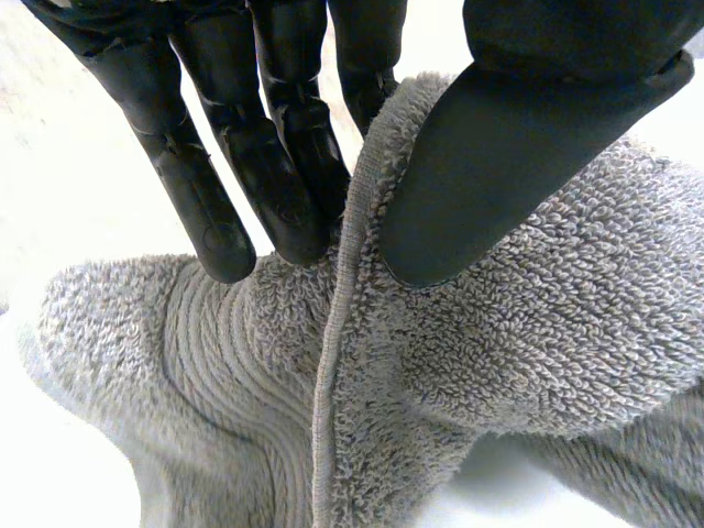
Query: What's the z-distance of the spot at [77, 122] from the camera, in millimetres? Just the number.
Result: 583
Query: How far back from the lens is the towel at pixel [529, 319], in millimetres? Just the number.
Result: 118
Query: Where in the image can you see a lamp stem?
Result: Not found
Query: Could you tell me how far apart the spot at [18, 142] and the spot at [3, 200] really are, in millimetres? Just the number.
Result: 82
